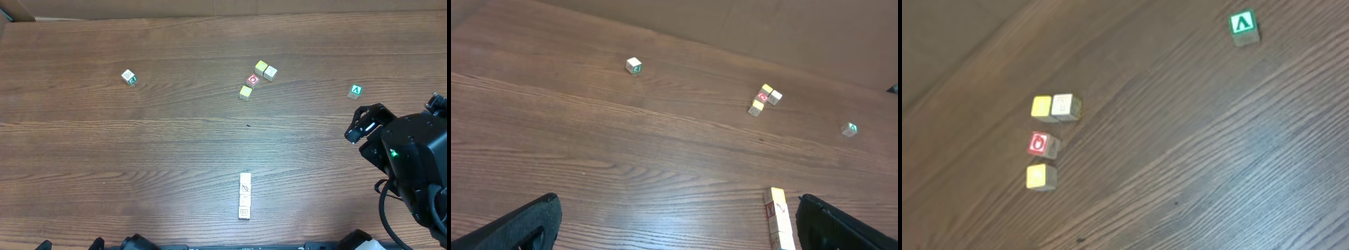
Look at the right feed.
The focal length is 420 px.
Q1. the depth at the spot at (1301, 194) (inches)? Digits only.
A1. 17.6

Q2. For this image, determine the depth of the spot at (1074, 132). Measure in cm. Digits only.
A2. 59.7

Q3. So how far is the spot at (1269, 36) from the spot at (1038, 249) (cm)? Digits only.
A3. 40.8

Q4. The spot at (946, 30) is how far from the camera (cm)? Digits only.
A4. 68.7

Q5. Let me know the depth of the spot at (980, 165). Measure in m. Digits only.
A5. 0.655

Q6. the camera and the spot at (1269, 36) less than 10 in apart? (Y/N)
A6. N.

